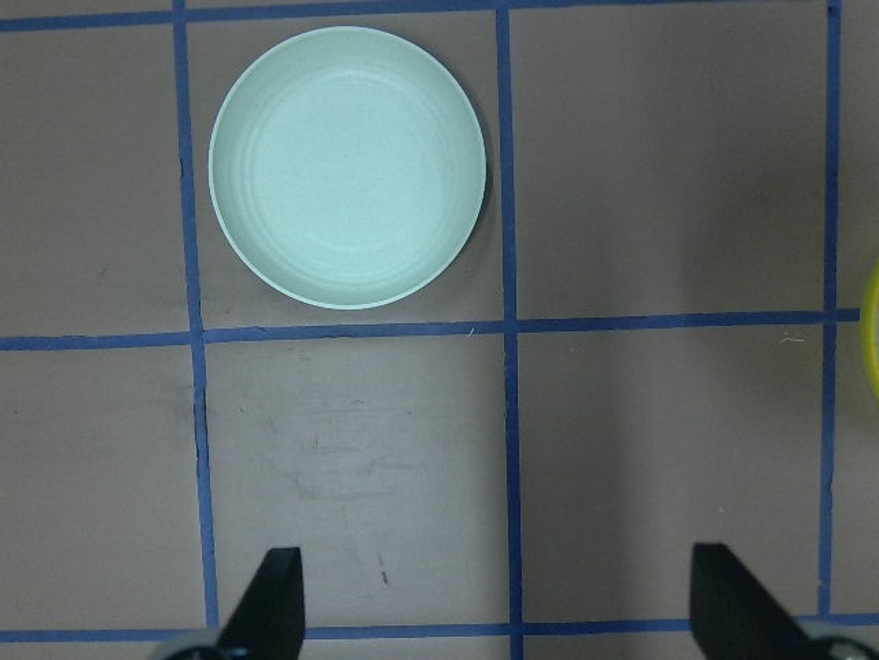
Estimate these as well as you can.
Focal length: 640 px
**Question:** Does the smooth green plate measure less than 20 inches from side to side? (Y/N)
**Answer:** Y.

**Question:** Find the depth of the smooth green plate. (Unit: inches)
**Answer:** 18.8 inches.

